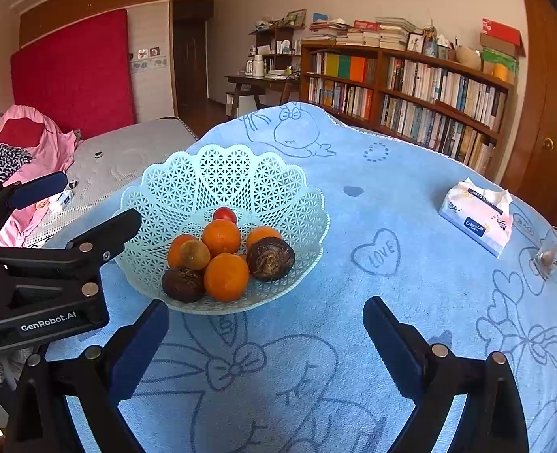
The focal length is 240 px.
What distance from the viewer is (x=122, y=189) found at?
285 mm

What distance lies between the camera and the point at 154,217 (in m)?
0.253

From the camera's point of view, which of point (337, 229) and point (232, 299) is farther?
point (337, 229)

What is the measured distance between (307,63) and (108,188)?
1760mm

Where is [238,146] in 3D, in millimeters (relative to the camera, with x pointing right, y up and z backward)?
(-49, 102, -294)

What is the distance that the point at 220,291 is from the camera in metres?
0.184

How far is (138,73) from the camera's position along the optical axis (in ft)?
8.126

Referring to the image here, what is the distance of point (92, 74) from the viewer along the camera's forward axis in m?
1.854

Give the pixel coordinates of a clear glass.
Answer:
(551, 256)

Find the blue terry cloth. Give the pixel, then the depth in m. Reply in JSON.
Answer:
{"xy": [347, 326], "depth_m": 0.197}

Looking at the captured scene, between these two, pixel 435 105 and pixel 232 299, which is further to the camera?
pixel 435 105

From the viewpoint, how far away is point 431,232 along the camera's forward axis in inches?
11.49

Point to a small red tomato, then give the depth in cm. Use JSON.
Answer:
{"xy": [225, 214], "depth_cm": 25.7}

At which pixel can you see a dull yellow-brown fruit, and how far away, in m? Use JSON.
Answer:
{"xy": [194, 254], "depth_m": 0.189}

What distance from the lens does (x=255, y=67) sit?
7.048 ft

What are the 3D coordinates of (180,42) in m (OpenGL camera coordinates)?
(-2.047, 4.024, -3.830)

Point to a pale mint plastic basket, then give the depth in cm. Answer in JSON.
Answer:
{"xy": [174, 203], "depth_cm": 27.5}

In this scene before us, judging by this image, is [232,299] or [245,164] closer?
[232,299]

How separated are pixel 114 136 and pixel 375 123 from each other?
6.935 feet

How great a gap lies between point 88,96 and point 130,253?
325.2 cm

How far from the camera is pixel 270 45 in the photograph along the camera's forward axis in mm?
2262

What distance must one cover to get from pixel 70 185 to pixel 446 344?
1.640 metres

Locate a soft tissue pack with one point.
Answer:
[476, 217]
